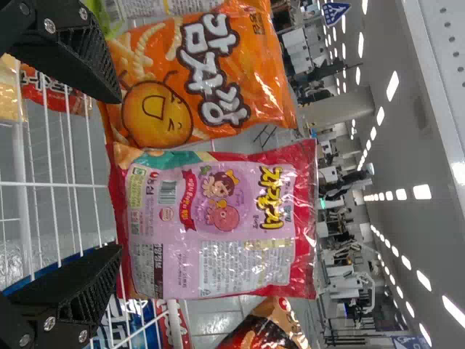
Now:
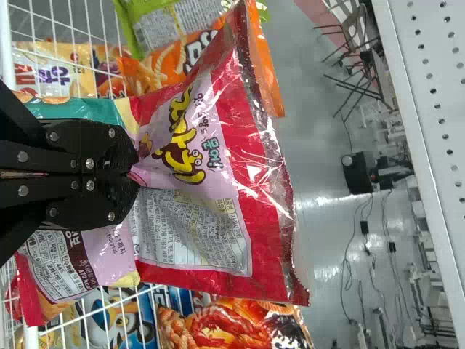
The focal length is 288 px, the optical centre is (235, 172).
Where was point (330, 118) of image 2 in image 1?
[250, 143]
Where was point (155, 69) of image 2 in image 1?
[137, 48]
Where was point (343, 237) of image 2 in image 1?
hidden
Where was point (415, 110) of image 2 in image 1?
[452, 125]
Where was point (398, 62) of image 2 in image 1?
[433, 74]
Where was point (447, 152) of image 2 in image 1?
out of view
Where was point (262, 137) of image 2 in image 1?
moved
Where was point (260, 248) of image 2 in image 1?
moved
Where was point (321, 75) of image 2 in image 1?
hidden
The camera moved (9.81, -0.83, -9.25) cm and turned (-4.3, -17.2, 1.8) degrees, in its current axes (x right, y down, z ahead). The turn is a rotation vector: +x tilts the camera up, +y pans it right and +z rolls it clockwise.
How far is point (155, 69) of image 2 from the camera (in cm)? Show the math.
Same point in image 1: (137, 48)
Lens distortion: small
Without the rotation = (137, 48) rotated by (4.3, 17.2, -1.8) degrees = (221, 31)
Parallax in x = 221 - 155 = 66 px
Pixels from centre = 221 - 235 = -14 px
Depth = (focal length * move right - pixels from centre * move ahead) / parallax = (288 * 9.81 - (-14) * (-9.25)) / 66 = (2825.28 - 129.5) / 66 = 2695.78 / 66 = 40.8 cm
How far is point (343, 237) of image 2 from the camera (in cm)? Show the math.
Same point in image 1: hidden, so can't triangulate
Estimated depth ≈ 367.9 cm
